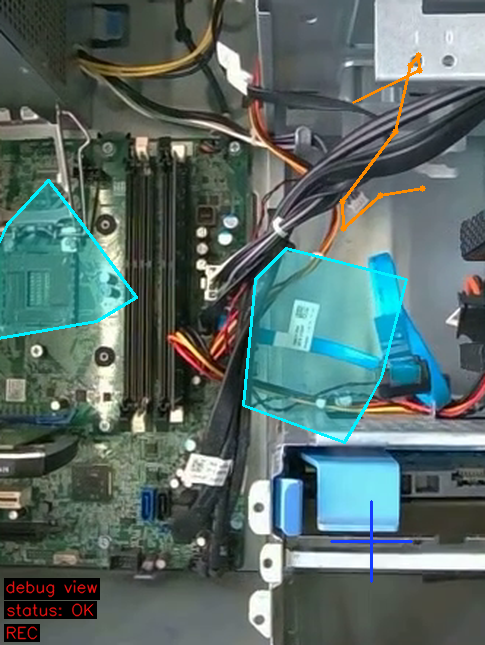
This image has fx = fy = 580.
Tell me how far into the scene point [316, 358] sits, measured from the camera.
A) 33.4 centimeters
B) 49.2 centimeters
A)
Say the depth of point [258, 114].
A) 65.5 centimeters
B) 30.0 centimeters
B)
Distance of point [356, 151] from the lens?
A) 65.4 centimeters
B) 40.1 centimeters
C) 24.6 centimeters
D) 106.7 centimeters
C)
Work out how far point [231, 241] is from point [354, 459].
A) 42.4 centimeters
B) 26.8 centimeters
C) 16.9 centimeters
C)
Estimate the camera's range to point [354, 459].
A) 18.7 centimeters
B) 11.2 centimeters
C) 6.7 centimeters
A)
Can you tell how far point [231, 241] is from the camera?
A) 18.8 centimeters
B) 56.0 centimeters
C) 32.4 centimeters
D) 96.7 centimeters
C)
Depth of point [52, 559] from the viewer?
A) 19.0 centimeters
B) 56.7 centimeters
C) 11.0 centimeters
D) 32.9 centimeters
D)
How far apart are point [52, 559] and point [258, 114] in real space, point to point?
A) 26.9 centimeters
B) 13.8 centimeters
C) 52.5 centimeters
A)
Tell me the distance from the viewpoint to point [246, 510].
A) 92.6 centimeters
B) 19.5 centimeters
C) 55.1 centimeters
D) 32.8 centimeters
D)
